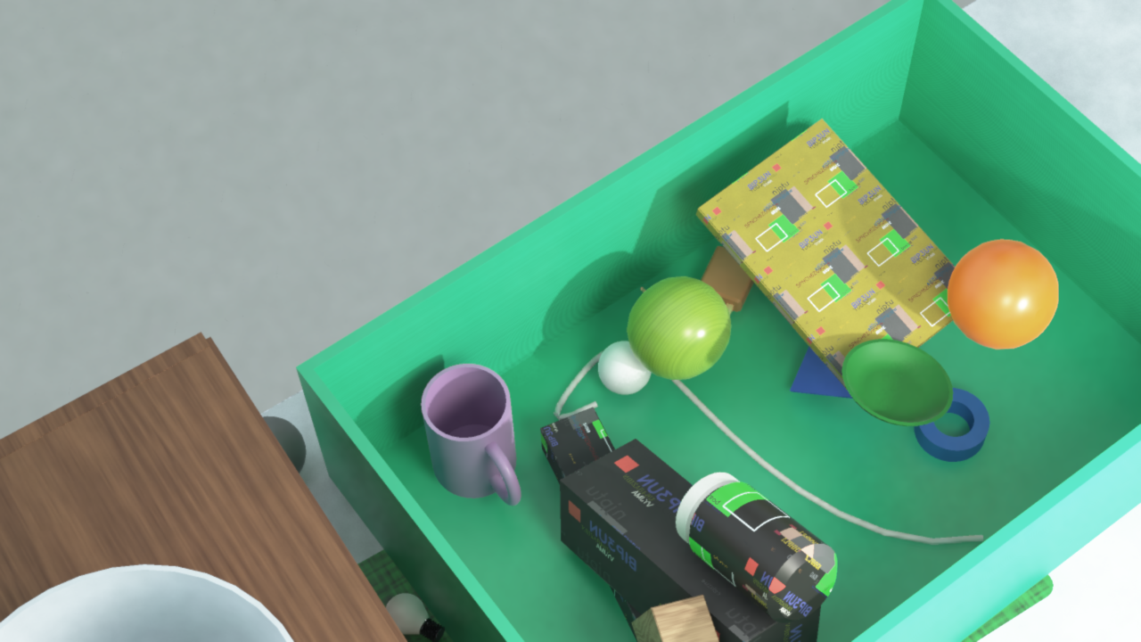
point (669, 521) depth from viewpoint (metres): 1.28
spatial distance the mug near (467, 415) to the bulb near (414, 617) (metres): 0.17
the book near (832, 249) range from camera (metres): 1.36
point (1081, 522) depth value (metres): 1.29
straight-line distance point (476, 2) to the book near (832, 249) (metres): 1.56
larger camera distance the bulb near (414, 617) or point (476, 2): point (476, 2)
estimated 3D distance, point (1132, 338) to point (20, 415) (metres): 1.56
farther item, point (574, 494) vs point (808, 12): point (808, 12)
